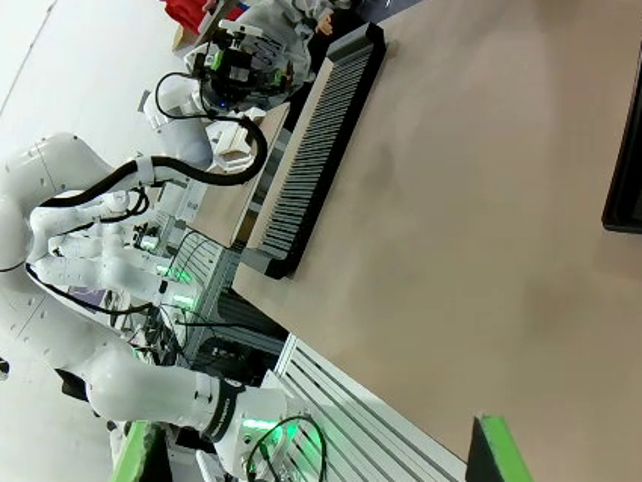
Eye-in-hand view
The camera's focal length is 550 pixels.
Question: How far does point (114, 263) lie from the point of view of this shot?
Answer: 1.956 m

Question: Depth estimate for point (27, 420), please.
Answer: 4.430 m

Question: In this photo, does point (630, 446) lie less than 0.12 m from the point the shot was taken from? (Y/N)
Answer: N

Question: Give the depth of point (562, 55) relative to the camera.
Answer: 0.499 m

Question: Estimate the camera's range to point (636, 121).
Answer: 0.357 m

